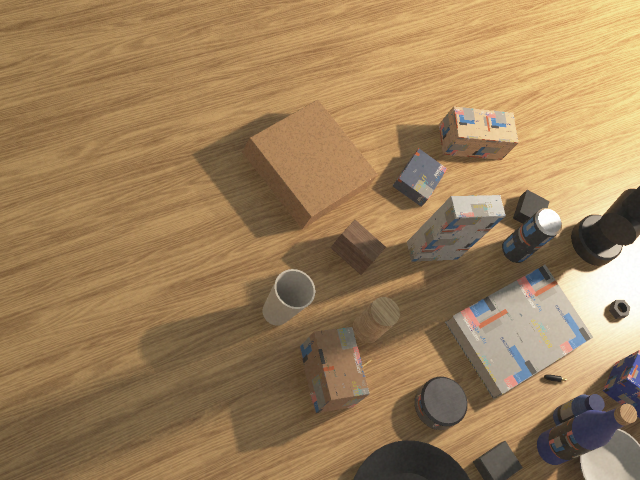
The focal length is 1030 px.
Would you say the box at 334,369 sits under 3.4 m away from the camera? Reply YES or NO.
YES
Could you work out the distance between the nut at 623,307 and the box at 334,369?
around 0.64 m
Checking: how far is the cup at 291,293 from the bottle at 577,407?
around 0.52 m
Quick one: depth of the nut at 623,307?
around 1.94 m
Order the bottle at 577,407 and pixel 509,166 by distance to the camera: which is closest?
the bottle at 577,407
